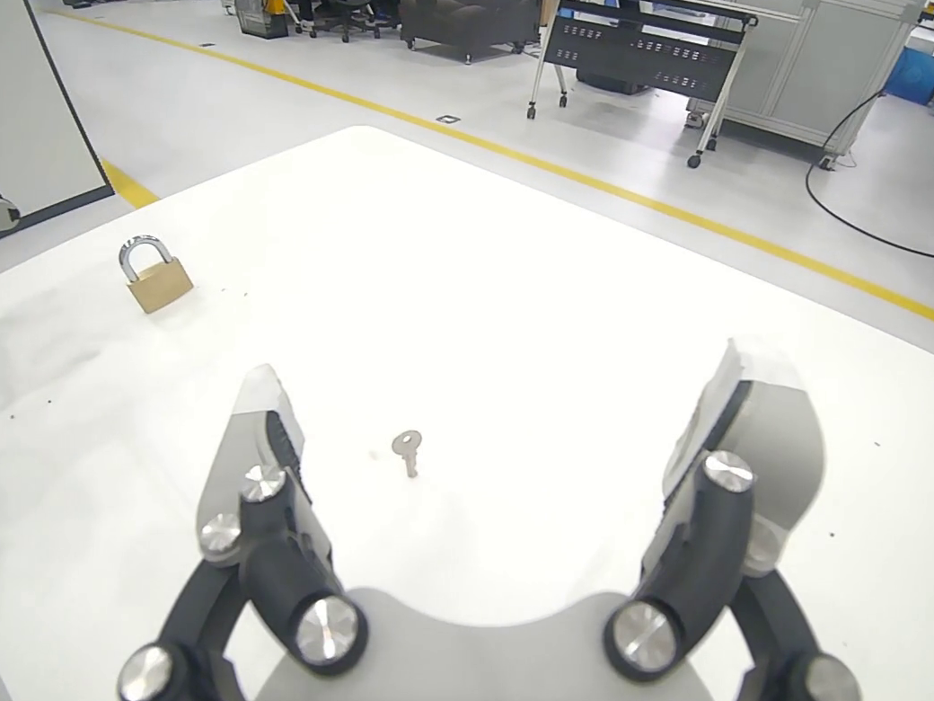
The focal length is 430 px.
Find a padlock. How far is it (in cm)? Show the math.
Position in the image: (161, 284)
Opposite edges: (129, 284), (172, 257)
Span in the image = sqrt((172 - 129)^2 + (284 - 257)^2) = 51 px
Real span: about 4.1 cm
Distance = focal length * real span / span in the image = 430 * 4.1 / 51 = 34.6 cm
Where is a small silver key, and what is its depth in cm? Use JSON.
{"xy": [404, 446], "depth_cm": 27.8}
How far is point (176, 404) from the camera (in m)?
0.302
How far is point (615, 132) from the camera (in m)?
2.635
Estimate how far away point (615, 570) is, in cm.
24.1
